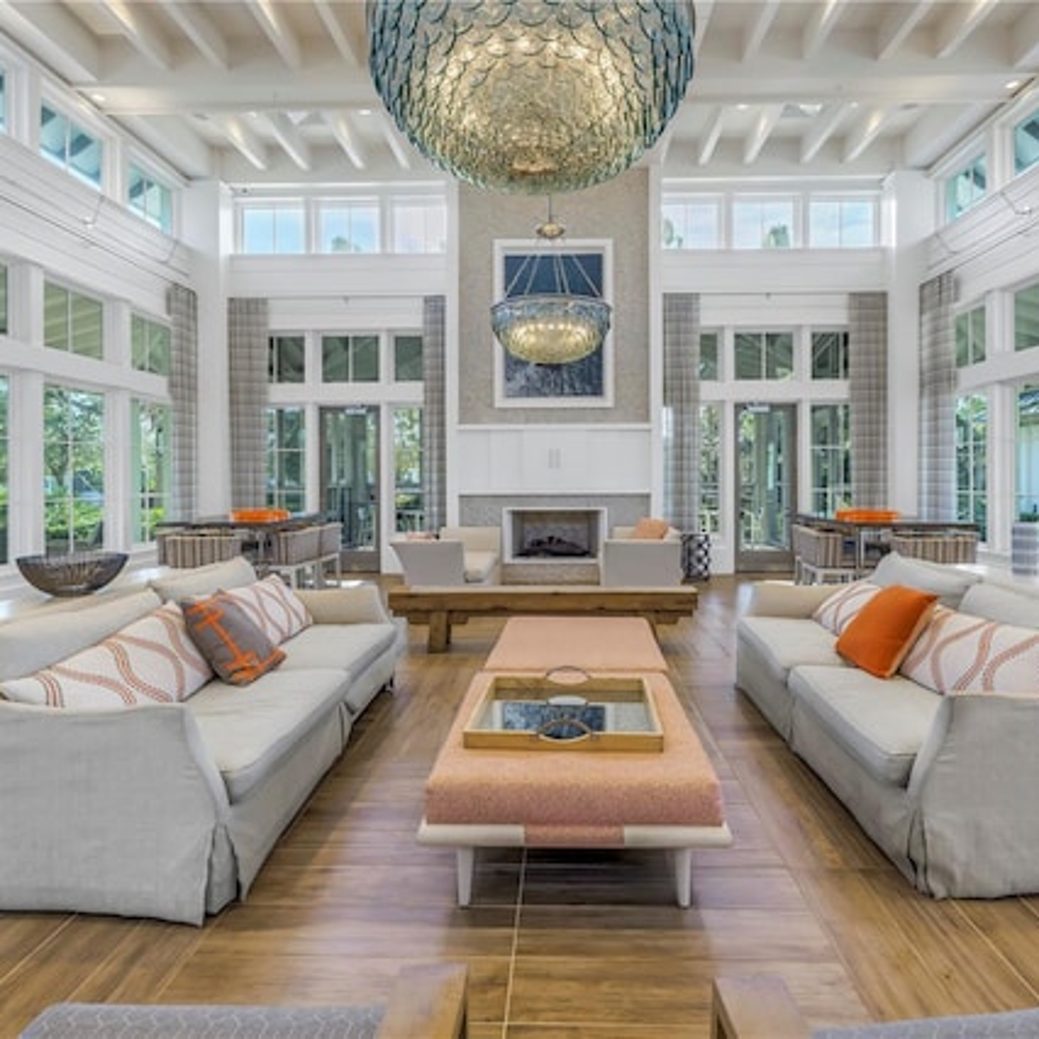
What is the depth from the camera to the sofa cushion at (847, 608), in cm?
386.7
